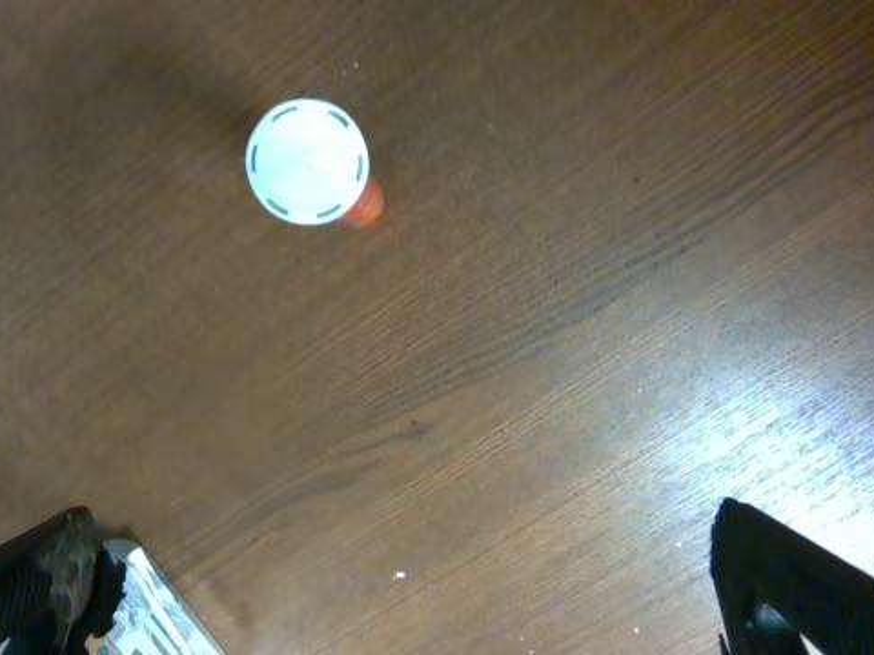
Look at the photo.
the white cap at (306,157) separation from fingertips	11.0cm
